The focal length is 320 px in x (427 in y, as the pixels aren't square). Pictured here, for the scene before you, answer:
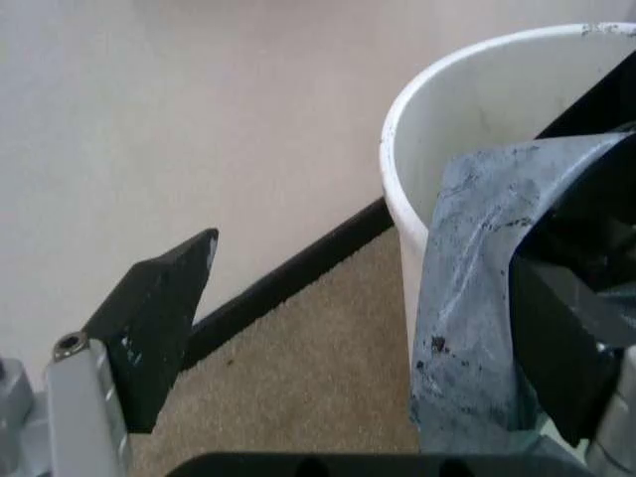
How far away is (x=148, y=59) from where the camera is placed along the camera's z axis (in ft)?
1.01

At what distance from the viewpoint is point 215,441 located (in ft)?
1.36

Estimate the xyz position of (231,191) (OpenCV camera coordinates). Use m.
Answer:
(-0.106, -0.046, 0.405)

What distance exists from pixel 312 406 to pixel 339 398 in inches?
1.42

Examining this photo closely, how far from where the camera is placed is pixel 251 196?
0.42m

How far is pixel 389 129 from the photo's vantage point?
24.2 cm

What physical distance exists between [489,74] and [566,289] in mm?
259

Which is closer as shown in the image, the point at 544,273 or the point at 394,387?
the point at 544,273

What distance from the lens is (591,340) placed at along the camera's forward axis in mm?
77

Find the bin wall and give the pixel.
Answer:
(407, 209)

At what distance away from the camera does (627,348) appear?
74 millimetres

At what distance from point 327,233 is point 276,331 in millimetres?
140

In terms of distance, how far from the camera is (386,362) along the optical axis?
43.6 cm

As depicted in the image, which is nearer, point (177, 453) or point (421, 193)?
point (421, 193)

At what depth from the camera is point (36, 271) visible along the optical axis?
0.34 metres

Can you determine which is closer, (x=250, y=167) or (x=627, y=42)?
(x=627, y=42)

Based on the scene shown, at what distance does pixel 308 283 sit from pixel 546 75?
368 mm

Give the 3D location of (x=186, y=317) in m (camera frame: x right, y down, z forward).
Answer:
(-0.041, 0.018, 0.102)
